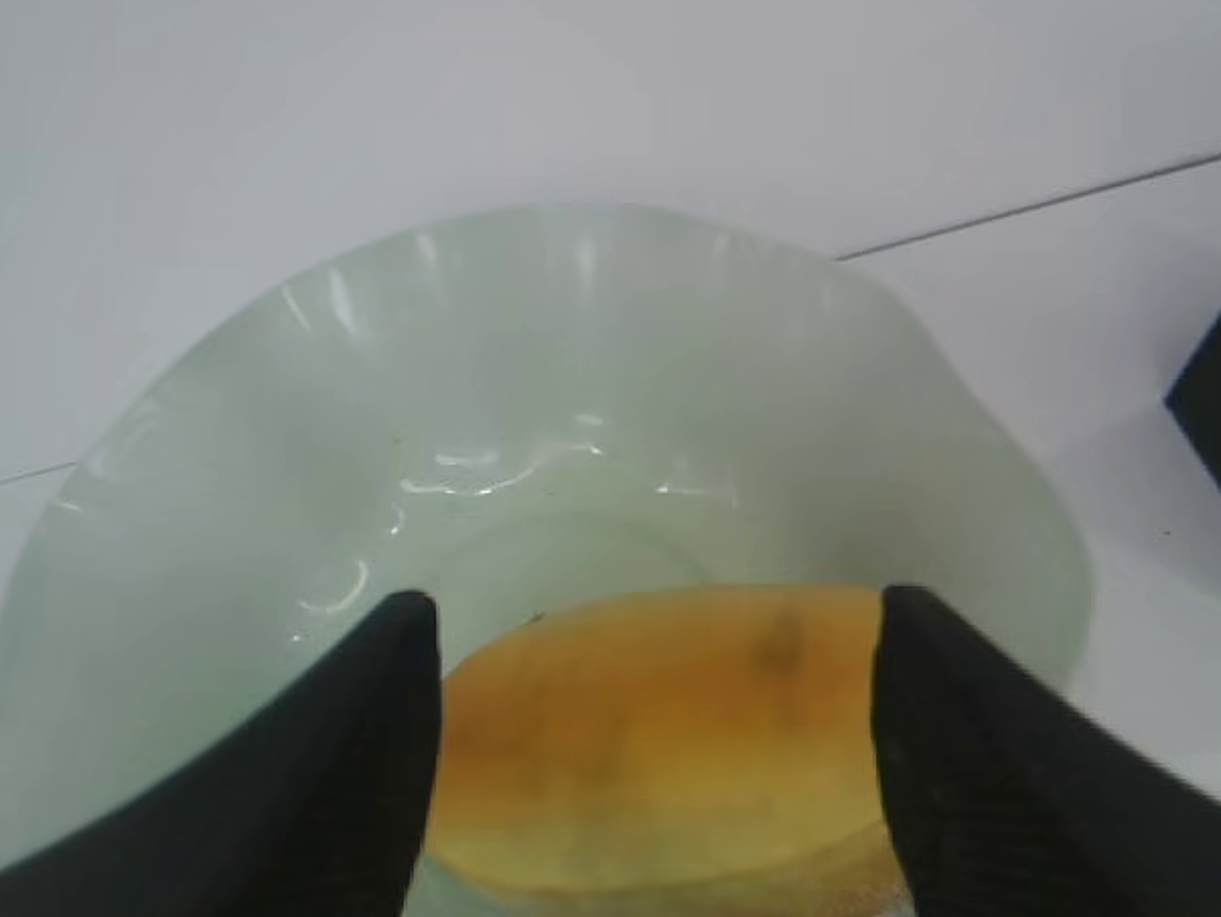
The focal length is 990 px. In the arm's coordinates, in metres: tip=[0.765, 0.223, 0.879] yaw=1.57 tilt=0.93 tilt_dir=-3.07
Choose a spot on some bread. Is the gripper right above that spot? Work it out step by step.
Bread: at (656, 757)
Where the gripper would land: (683, 758)
Error right in the picture ≈ -0.005 m
Error up in the picture ≈ 0.000 m
Picture right, in the arm's axes = (cos(yaw), sin(yaw)) = (cos(1.57), sin(1.57)) = (0.001, 1.000)
Picture up, in the arm's axes = (-sin(yaw), cos(yaw)) = (-1.000, 0.001)
Move = error right × picture right + error up × picture up = -0.005 × (0.001, 1.000) + 0.000 × (-1.000, 0.001) = (0.000, -0.005) m
Goal = tip + move = (0.765, 0.223) + (0.000, -0.005) = (0.765, 0.218) m
Length of the move = √(0.000² + (-0.005)²) = 0.005 m
Lined up (within 0.02 m)? 0.005 < 0.02, so yes
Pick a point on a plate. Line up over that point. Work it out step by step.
Plate: at (232, 494)
Where the gripper would land: (683, 758)
Error right in the picture ≈ -0.104 m
Error up in the picture ≈ 0.065 m
Picture right, in the arm's axes = (cos(yaw), sin(yaw)) = (cos(1.57), sin(1.57)) = (0.001, 1.000)
Picture up, in the arm's axes = (-sin(yaw), cos(yaw)) = (-1.000, 0.001)
Move = error right × picture right + error up × picture up = -0.104 × (0.001, 1.000) + 0.065 × (-1.000, 0.001) = (-0.065, -0.104) m
Goal = tip + move = (0.765, 0.223) + (-0.065, -0.104) = (0.700, 0.119) m
Length of the move = √((-0.065)² + (-0.104)²) = 0.123 m
Lined up already (within 0.02 m)? 0.123 ≥ 0.02, so no
